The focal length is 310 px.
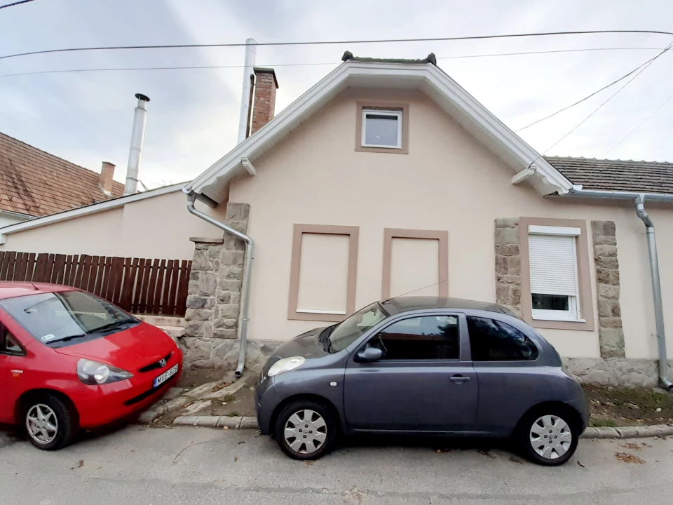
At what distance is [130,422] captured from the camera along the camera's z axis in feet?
13.3

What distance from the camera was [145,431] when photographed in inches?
152

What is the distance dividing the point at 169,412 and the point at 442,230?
5.40 meters

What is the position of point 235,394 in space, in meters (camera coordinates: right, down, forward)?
(-1.55, 2.17, 4.82)

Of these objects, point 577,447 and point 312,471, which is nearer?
point 312,471

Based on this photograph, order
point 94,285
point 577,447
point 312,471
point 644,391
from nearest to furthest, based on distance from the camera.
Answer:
1. point 312,471
2. point 577,447
3. point 644,391
4. point 94,285

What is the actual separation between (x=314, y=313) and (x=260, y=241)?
176cm

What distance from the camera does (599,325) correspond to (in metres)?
5.89

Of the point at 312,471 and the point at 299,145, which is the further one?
the point at 299,145

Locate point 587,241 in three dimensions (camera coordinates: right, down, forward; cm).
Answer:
(485, -21, 608)

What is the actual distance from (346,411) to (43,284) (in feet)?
16.3

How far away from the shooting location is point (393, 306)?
3977mm

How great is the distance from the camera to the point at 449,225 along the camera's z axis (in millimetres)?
6180

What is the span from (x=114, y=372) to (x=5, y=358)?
1192 mm

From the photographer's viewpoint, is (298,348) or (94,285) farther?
(94,285)

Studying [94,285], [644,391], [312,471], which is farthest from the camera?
[94,285]

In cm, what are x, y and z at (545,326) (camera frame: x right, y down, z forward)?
(392, 139, 592)

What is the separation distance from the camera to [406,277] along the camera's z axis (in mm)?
6121

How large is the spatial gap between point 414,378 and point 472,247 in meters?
3.65

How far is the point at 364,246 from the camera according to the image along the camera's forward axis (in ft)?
20.1

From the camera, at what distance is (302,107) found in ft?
19.5

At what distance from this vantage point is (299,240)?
20.1 ft

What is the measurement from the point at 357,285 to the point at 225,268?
2.57 meters
